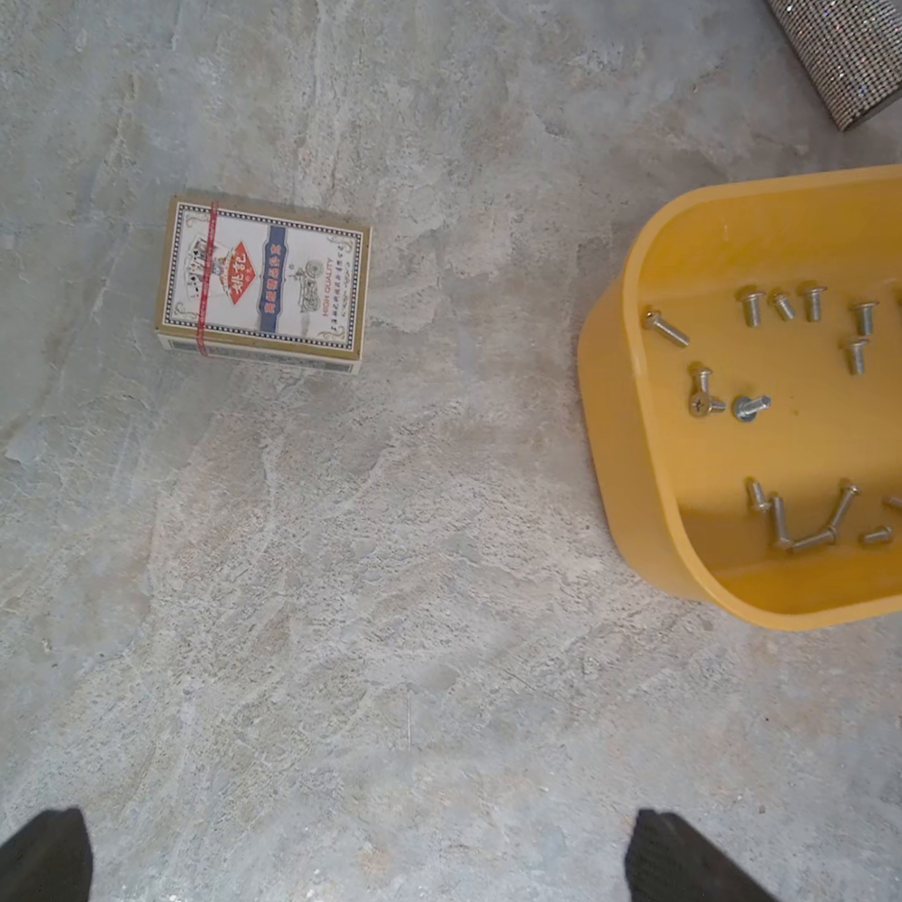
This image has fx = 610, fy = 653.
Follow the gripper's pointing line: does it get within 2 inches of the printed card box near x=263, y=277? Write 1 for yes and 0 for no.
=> 0
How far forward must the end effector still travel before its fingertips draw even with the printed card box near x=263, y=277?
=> Along where the gripper points, the separation between its tips and the printed card box near x=263, y=277 is 8.1 inches.
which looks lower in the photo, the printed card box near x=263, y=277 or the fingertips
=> The fingertips are lower in the photo.
